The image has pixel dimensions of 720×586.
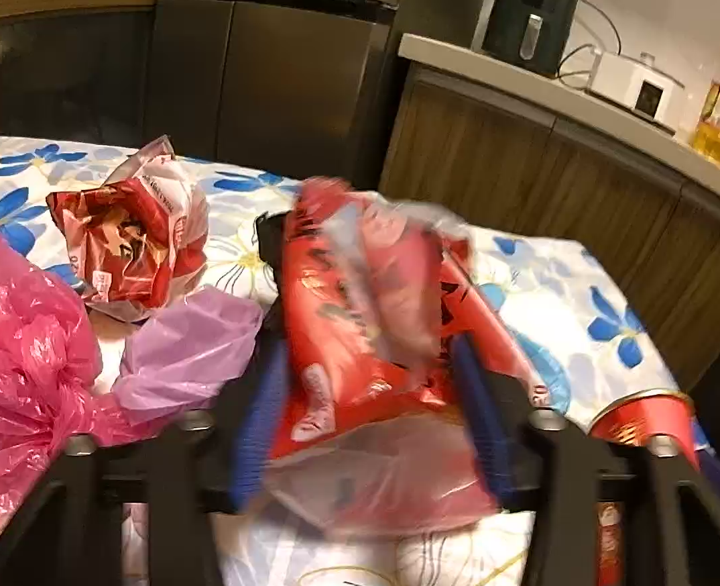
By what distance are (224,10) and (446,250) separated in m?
0.926

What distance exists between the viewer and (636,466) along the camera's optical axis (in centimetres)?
6.4

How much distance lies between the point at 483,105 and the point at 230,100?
0.560 metres

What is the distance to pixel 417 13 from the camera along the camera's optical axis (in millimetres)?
708

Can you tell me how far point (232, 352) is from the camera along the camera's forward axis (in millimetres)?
149

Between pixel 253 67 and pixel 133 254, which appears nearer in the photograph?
pixel 133 254

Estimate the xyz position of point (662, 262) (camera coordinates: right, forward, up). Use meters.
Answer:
(0.618, 0.669, 0.043)

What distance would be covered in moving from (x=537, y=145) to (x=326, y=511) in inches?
30.13

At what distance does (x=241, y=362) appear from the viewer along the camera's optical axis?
0.149 meters

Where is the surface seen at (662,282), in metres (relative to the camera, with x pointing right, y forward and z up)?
(0.630, 0.685, 0.002)

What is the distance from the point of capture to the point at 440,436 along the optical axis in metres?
0.114

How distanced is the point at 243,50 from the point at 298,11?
16.8 centimetres

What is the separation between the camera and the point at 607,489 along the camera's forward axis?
0.211 ft

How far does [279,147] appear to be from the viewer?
83.1cm

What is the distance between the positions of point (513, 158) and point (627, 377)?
583 mm

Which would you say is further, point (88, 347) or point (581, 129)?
point (581, 129)

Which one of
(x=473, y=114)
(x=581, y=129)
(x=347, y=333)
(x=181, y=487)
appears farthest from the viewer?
(x=473, y=114)

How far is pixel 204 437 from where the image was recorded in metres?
0.072

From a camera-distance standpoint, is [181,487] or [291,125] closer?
[181,487]

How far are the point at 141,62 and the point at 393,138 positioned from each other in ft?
2.675

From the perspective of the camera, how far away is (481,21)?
1.050 metres

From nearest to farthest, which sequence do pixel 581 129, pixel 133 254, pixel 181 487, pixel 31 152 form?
pixel 181 487 < pixel 133 254 < pixel 31 152 < pixel 581 129

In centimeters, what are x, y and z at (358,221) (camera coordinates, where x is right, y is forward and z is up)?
(0.0, 12.9, 2.3)
